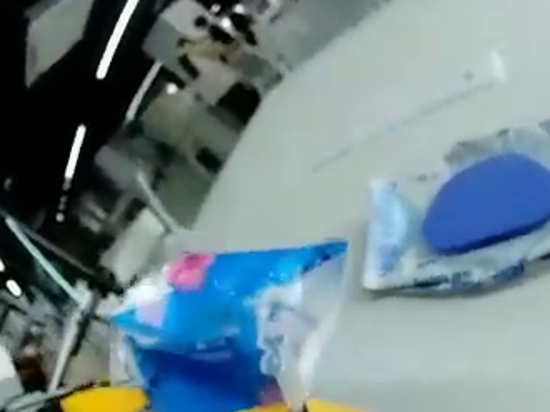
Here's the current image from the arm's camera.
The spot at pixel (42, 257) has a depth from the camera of 607 mm.
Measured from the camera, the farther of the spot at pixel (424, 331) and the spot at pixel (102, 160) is the spot at pixel (102, 160).
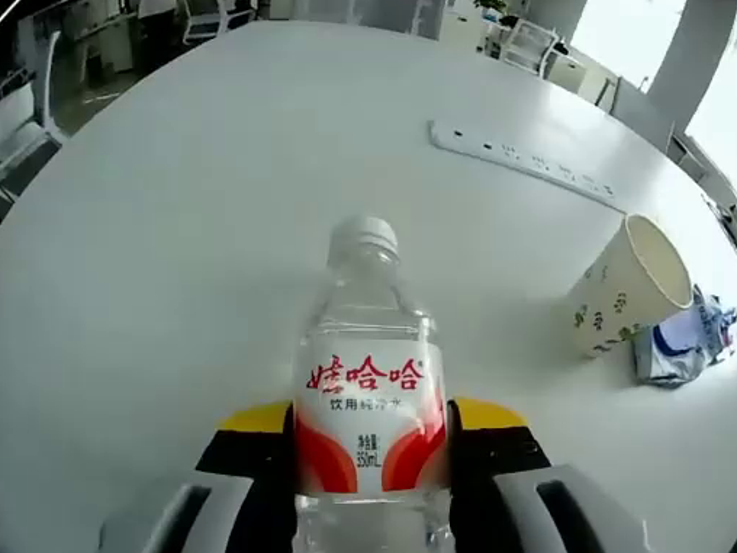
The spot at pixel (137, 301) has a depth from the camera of 139 mm.
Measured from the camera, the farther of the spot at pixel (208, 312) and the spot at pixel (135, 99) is the spot at pixel (135, 99).
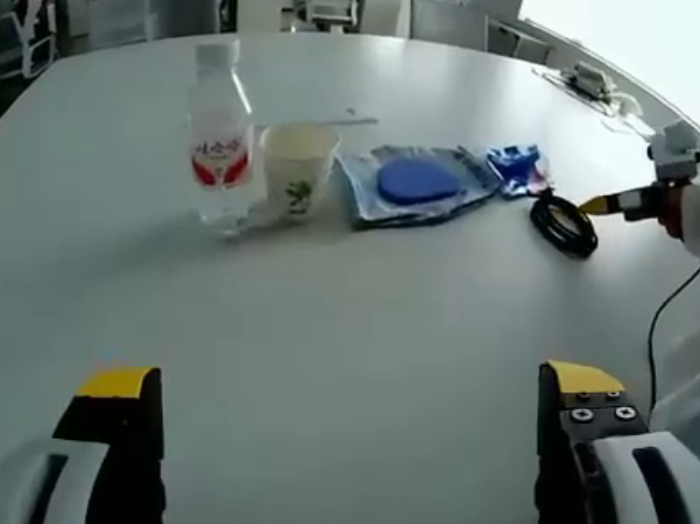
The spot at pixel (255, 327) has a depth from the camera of 256 mm.
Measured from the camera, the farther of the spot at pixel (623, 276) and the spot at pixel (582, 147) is the spot at pixel (582, 147).
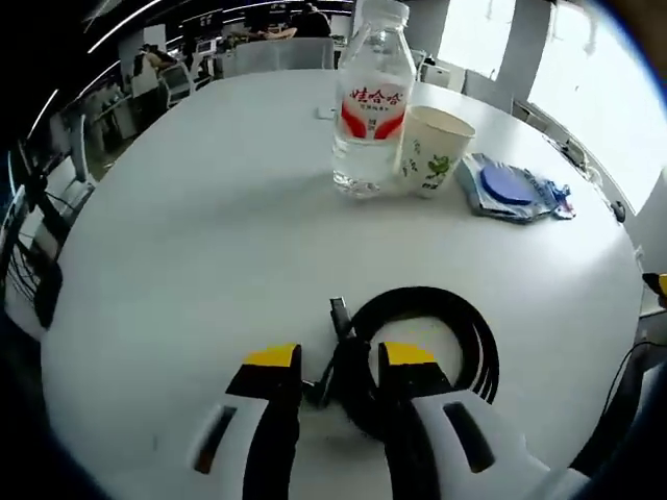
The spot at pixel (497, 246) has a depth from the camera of 182 mm.
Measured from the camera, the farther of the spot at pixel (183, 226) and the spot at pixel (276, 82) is the spot at pixel (276, 82).
